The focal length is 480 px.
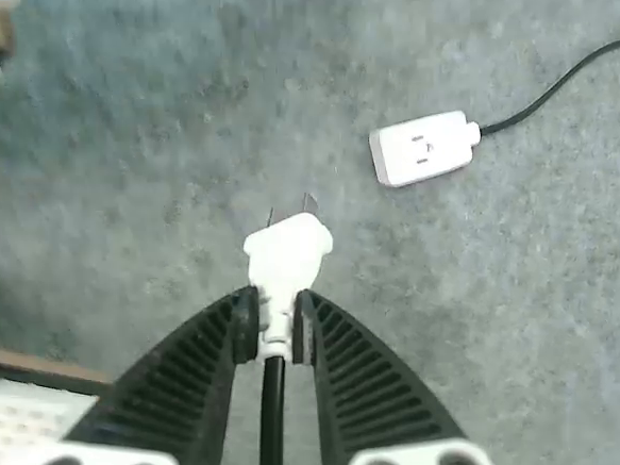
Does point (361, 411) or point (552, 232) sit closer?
point (361, 411)

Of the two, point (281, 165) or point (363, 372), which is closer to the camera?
point (363, 372)

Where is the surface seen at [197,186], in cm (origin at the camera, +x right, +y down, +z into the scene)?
(-5.7, -2.3, 24.4)

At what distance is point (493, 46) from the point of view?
0.882ft

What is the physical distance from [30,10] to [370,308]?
225 millimetres

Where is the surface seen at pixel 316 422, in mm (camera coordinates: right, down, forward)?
(4, 111, 281)

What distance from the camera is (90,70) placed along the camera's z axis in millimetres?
224

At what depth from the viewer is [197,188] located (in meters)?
0.244

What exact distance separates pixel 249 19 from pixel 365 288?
0.155 meters

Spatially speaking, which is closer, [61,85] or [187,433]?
[187,433]

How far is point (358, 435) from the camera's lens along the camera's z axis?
0.083 meters

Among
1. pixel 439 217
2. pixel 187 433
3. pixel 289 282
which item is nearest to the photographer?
pixel 187 433

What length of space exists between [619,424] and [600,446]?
21mm

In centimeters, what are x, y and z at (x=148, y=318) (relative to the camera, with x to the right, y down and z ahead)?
(-8.4, 4.5, 25.0)

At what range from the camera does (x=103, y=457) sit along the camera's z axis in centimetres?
7.1

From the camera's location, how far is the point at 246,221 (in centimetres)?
25.2

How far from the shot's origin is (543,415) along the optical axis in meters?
0.318

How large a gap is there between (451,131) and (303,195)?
0.278 feet

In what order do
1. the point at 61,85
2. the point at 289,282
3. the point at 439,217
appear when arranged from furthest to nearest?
the point at 439,217, the point at 61,85, the point at 289,282

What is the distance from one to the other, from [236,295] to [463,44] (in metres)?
0.212

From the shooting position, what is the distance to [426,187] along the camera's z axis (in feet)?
0.894

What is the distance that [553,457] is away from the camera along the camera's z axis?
0.326 metres

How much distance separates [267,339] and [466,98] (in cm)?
20.4
